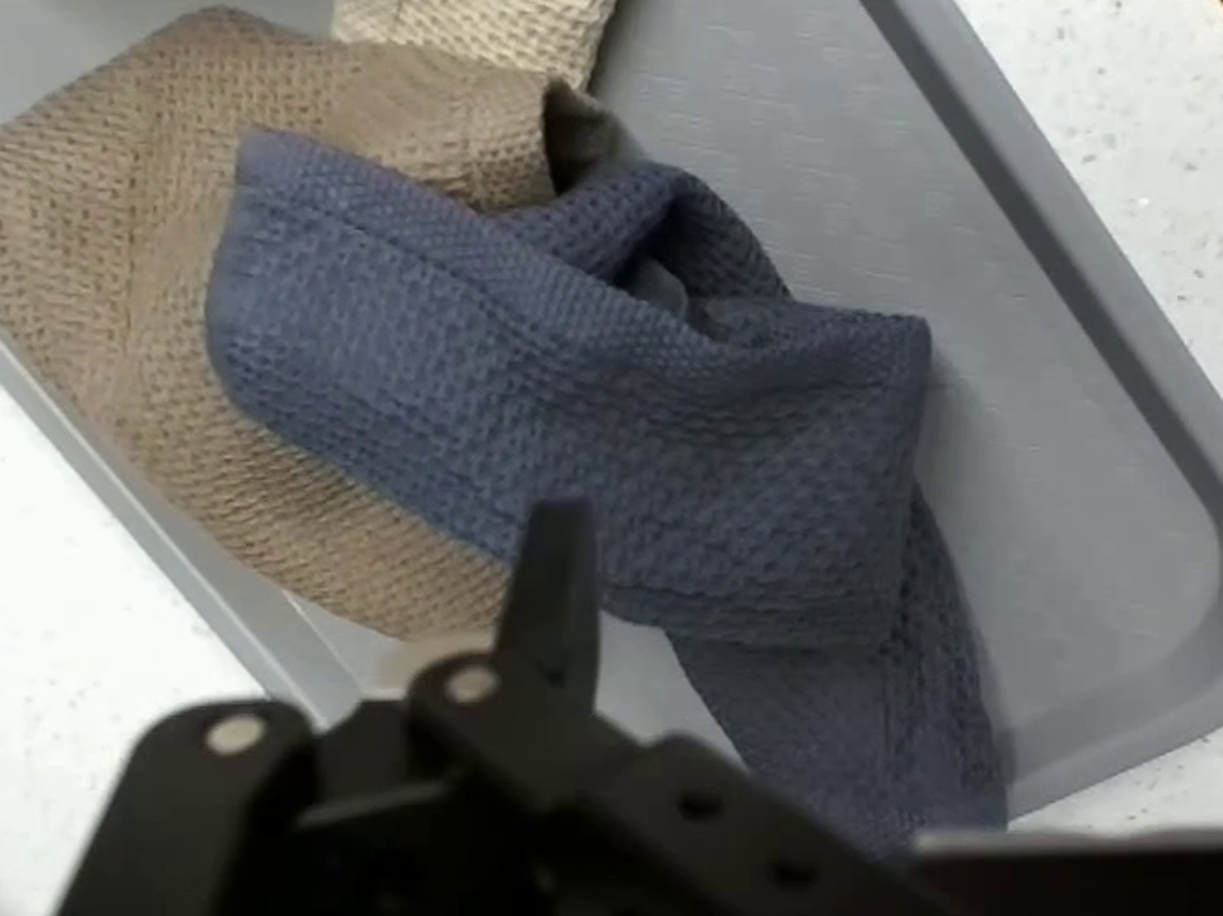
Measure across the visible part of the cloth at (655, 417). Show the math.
Actual size ≈ 23.7 cm
Endpoints: (254, 133), (973, 643)
Size in the image = sqrt((973 - 254)^2 + (643 - 133)^2) = 882 px
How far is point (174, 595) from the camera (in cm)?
46.2
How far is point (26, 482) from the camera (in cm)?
45.7
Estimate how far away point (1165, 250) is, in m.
0.349
